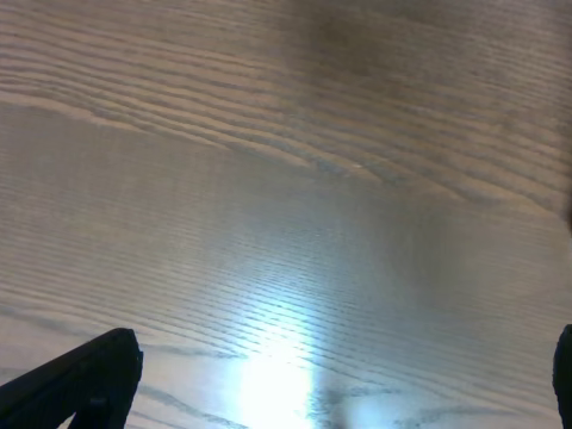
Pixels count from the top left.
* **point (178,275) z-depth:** 363 millimeters
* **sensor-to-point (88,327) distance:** 374 millimeters
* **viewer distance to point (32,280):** 377 millimeters
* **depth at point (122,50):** 356 millimeters
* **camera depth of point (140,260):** 365 millimeters
